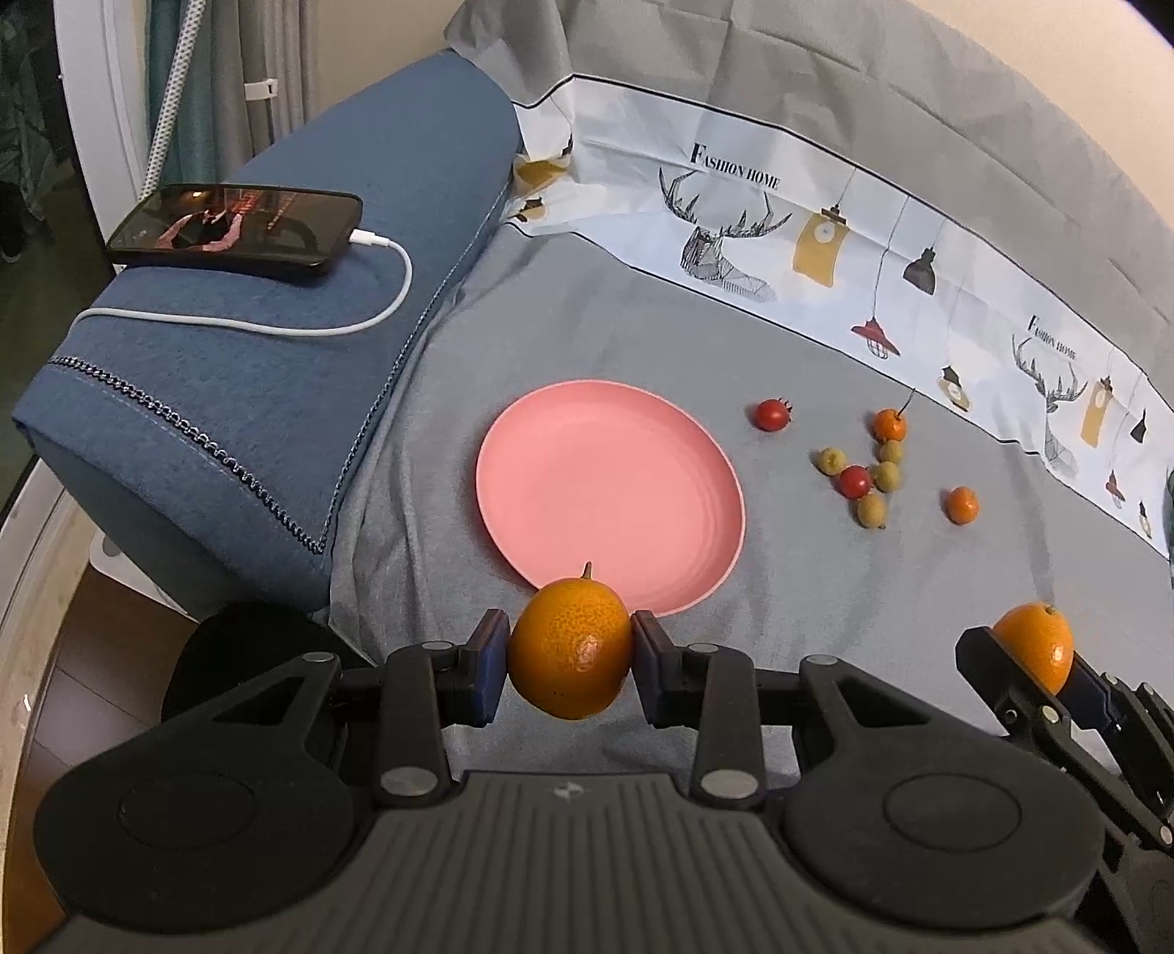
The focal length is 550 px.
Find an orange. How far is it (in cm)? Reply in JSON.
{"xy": [571, 649], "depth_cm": 13.1}
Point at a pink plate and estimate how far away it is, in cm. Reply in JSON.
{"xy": [608, 483], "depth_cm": 40.6}
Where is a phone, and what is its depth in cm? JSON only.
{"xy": [235, 231], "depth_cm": 24.3}
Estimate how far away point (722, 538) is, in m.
0.39
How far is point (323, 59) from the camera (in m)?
0.69
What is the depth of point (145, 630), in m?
0.64
